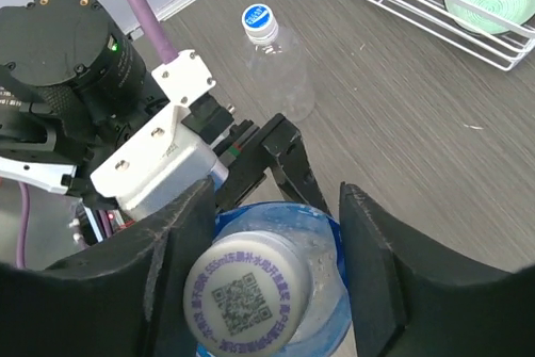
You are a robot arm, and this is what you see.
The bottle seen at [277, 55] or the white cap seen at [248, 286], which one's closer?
The white cap
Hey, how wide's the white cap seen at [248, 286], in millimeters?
28 mm
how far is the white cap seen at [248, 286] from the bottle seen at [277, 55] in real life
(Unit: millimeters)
351 mm
